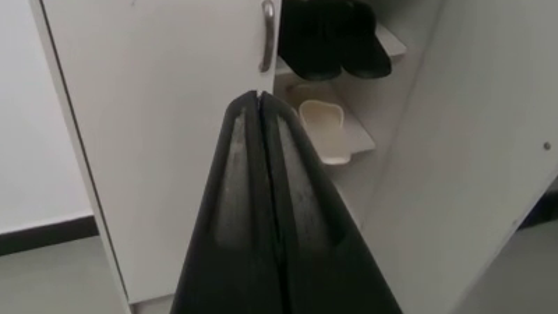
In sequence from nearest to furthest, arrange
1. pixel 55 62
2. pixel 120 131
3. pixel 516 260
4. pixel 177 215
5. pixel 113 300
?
pixel 55 62 < pixel 120 131 < pixel 177 215 < pixel 113 300 < pixel 516 260

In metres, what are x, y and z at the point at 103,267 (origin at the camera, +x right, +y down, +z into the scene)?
(-0.399, 0.251, 1.015)

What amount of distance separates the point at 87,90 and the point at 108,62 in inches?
1.56

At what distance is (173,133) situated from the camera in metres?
0.558

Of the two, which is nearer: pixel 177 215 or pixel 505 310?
pixel 177 215

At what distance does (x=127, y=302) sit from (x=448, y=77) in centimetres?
63.7

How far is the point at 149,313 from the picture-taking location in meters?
0.951

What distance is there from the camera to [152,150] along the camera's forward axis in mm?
561

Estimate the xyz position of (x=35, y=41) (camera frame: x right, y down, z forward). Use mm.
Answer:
(-394, -187, 687)

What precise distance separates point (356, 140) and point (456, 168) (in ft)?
0.749

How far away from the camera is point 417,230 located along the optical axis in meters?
0.812

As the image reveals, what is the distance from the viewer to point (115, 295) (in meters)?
0.981

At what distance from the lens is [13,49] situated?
68.9 cm

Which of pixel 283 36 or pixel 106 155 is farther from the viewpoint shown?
pixel 283 36

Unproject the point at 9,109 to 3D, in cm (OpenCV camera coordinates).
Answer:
(-48.2, -8.3, 76.0)

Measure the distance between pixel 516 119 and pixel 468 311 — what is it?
2.219ft

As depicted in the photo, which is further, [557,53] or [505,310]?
[505,310]

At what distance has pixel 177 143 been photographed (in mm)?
572

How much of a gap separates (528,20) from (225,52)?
0.332 metres

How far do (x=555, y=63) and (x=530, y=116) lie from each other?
6.8 centimetres

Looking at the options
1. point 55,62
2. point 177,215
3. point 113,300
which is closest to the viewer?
point 55,62

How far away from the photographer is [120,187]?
1.910 ft

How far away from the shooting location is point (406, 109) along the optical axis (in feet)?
2.468
